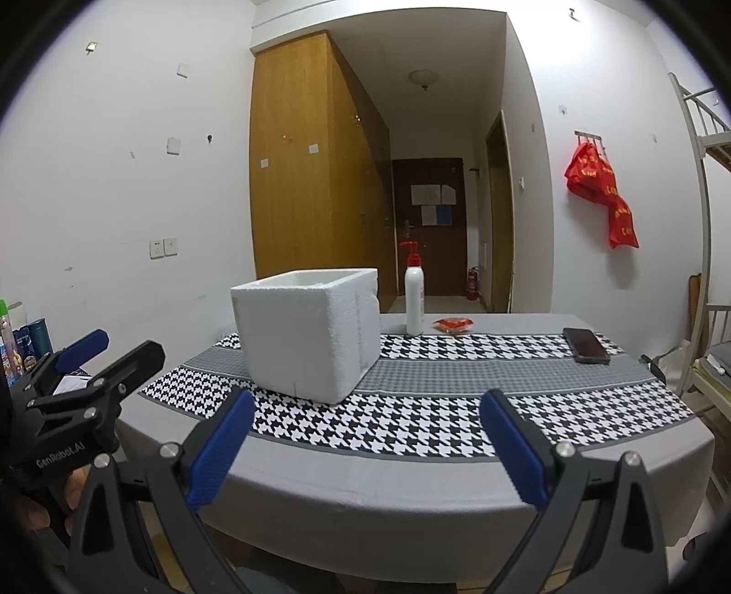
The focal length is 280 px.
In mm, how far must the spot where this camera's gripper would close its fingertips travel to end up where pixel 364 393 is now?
280

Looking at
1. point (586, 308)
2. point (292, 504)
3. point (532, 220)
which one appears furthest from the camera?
point (532, 220)

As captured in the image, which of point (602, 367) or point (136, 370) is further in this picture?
point (602, 367)

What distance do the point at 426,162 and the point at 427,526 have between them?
4.238 m

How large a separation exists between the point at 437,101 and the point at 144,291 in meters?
3.450

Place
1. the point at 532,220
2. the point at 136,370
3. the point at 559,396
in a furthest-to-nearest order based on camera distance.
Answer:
the point at 532,220
the point at 559,396
the point at 136,370

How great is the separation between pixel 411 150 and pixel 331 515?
432.0 centimetres

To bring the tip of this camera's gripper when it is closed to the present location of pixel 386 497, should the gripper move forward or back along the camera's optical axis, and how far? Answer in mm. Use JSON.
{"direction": "forward", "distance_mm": 84}

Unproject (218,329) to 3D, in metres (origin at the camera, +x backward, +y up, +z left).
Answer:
(-1.466, -0.109, 0.859)

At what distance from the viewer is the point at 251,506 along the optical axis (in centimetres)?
23.0

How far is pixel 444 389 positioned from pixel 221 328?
1.473 metres

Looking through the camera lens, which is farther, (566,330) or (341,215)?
(341,215)

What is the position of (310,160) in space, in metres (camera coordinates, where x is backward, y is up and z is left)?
(-1.532, 0.932, 0.341)

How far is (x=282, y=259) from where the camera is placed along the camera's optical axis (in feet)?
5.772

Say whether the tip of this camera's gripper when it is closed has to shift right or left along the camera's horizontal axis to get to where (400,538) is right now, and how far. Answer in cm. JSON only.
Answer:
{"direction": "right", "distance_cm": 3.2}

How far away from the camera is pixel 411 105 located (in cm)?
273.5

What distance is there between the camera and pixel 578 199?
1116 millimetres

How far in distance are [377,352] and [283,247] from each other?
1.446 metres

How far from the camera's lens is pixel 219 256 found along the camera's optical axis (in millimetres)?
1454

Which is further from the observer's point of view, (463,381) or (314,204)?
(314,204)

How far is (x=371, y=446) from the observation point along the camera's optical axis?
28.4 cm

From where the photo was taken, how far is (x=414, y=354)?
512mm

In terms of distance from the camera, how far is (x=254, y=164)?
1618 mm

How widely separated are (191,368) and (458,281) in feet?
12.944

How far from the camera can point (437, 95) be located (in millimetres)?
2425

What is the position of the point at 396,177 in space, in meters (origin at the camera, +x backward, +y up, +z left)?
(-3.791, 1.966, -0.447)

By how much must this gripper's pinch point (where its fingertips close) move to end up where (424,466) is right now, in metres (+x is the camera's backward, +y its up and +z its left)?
(-0.118, -0.121, -0.058)
